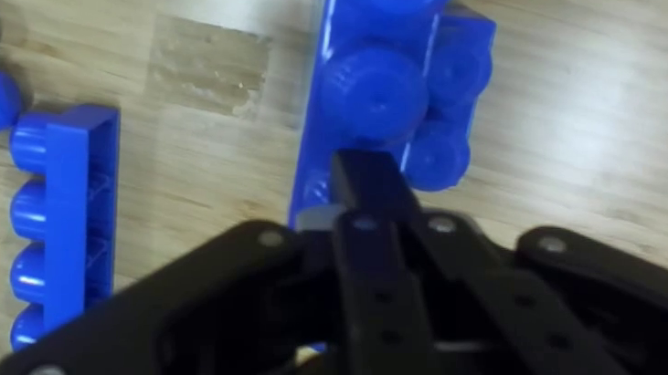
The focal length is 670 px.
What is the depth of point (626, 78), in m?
0.274
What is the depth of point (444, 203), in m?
0.297
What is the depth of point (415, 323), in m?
0.091
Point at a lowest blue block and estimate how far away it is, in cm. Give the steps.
Position in the image: (62, 145)
Edge pixels: (14, 227), (114, 227)
Span in pixels = 114 - 14 = 100 px
Physical span: about 4.4 cm
Distance = focal length * physical span / span in pixels = 670 * 4.4 / 100 = 29.5 cm
